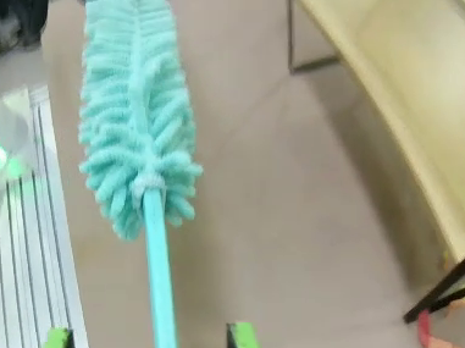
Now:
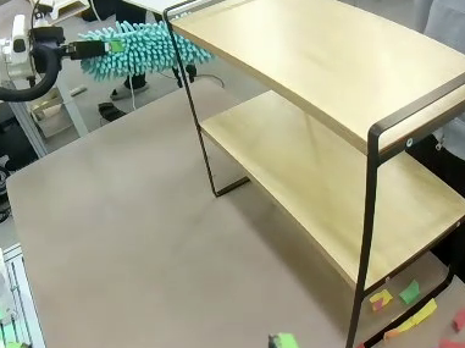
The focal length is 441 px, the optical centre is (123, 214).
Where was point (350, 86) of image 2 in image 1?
out of view
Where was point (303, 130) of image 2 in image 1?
[418, 31]
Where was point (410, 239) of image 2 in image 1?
out of view
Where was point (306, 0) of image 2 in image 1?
out of view
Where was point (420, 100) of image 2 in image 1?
out of view
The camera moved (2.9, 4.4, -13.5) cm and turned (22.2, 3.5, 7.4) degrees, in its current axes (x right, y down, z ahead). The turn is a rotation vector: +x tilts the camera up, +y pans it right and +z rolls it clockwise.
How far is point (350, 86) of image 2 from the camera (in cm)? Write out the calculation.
Same point in image 1: out of view, so can't triangulate
Estimated depth ≈ 35.9 cm
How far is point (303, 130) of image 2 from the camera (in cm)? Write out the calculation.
Same point in image 1: (418, 31)
Lens distortion: too large to triangulate
Estimated depth ≈ 61.2 cm
